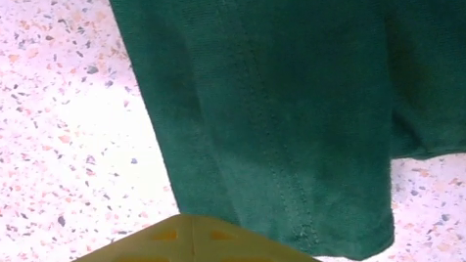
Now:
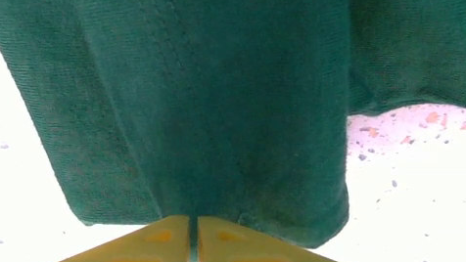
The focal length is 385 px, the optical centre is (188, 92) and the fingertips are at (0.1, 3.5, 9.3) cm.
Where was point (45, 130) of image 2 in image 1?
[166, 153]
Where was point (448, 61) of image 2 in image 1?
out of view
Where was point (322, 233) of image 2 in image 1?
[365, 248]
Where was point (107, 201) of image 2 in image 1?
[207, 208]
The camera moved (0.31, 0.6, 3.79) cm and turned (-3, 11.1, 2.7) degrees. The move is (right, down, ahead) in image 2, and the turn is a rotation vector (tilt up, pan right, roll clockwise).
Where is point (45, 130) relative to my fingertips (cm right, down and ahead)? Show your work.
Match in image 1: (166, 153)
Lens distortion: small
Without the rotation = (166, 153) rotated by (3, -11.1, -2.7) degrees = (92, 137)
Disparity in x = 92 - 45 = 47 px
Pixels from centre = 92 - 188 = -96 px
Depth = (focal length * move right - pixels from centre * move ahead) / disparity = (385 * 0.31 - (-96) * 3.79) / 47 = (119.35 - (-363.84)) / 47 = 483.19 / 47 = 10.3 cm
Right of the camera = (x - centre x) * depth / focal length = (45 - 188) * 10.3 / 385 = -3.8 cm
Down from the camera = (y - centre y) * depth / focal length = (130 - 92) * 10.3 / 385 = 1.0 cm
From the fingertips = (right, down, depth) - fingertips = (-3.8, 1.0, 10.3) - (0.1, 3.5, 9.3) = (-3.9, -2.5, 1.0) cm
Between the fingers? no
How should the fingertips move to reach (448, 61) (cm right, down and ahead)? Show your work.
Match in image 1: out of view, so can't triangulate
Depth by eye: about 8.7 cm
Right of the camera = (x - centre x) * depth / focal length = (448 - 188) * 8.7 / 385 = 5.9 cm
Down from the camera = (y - centre y) * depth / focal length = (61 - 92) * 8.7 / 385 = -0.7 cm
From the fingertips = (right, down, depth) - fingertips = (5.9, -0.7, 8.7) - (0.1, 3.5, 9.3) = (5.8, -4.2, -0.6) cm
Between the fingers? no
